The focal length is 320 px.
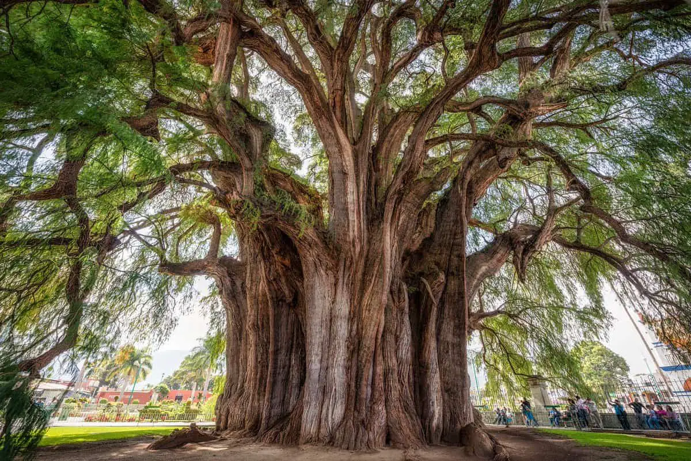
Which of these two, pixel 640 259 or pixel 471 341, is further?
pixel 471 341

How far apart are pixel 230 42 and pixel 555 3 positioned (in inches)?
165

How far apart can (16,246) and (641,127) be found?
697cm

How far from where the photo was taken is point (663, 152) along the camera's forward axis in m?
3.96

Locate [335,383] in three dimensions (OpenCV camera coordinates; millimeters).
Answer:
(-119, 1923, 3963)

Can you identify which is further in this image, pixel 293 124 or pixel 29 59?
pixel 293 124

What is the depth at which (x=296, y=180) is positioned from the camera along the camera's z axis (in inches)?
209

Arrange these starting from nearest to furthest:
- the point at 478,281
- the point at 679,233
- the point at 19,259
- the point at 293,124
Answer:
the point at 19,259 < the point at 679,233 < the point at 478,281 < the point at 293,124

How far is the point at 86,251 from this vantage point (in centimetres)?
275

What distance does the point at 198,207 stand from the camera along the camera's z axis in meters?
5.72

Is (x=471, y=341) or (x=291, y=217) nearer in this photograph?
(x=291, y=217)

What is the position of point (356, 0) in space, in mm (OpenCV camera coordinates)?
(135, -2762, 3795)

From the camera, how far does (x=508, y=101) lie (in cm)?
467

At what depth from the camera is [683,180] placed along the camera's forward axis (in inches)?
148

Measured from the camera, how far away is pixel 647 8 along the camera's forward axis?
10.6 ft

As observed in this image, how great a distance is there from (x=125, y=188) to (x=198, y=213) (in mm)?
2847

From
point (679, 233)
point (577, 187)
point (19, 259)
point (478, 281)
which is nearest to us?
point (19, 259)

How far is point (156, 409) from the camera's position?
18.5m

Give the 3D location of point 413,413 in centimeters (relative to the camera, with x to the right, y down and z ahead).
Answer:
(91, 245, 422)

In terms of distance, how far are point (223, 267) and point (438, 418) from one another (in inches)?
169

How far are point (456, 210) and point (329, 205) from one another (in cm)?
238

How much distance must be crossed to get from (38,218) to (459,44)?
593 centimetres

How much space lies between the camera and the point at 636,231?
4.57m
